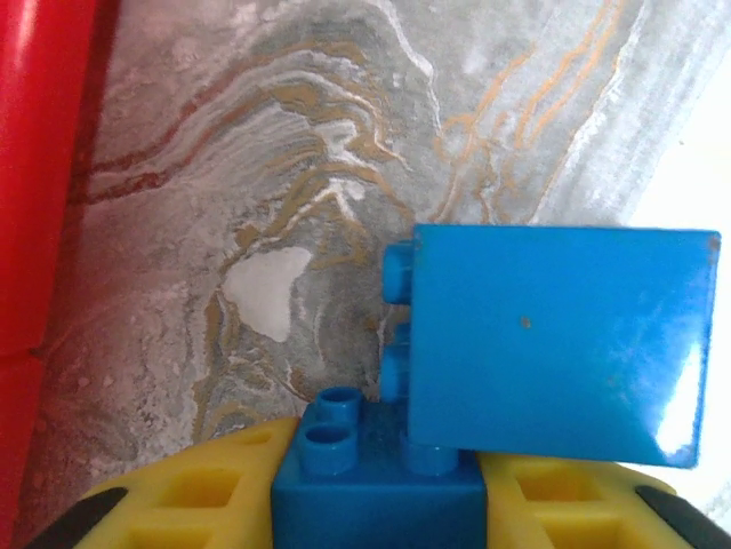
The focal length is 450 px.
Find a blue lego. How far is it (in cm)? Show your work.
Pixel: (356, 486)
Edge pixels: (280, 467), (479, 467)
Apparent size = 479 - 280 = 199 px
True size ~ 3.1 cm
Depth = focal length * true size / apparent size = 450 * 3.1 / 199 = 7.0 cm
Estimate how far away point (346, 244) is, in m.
0.094
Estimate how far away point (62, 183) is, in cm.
7.6
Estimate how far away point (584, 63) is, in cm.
8.3
